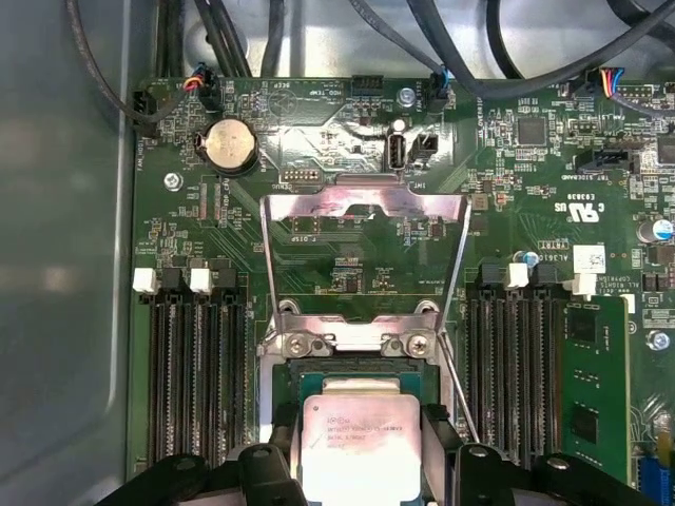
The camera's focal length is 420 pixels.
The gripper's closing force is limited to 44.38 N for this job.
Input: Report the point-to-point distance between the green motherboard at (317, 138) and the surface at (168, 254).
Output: Approx. 7.6 centimeters
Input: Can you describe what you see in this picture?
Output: A green computer motherboard sits in a metal case, with a silver processor near two black gripper fingers at the bottom and memory slots on both sides.
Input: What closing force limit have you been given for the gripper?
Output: The gripper's closing force limit is 44.38 N.
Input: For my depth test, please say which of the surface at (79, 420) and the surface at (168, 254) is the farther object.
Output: The surface at (168, 254)
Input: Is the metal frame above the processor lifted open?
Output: Yes, the metal frame is lifted open.
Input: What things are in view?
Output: I can see a green circuit board, a processor, a metal retention frame, memory slots, a memory module, a coin battery, cables and black gripper fingers.
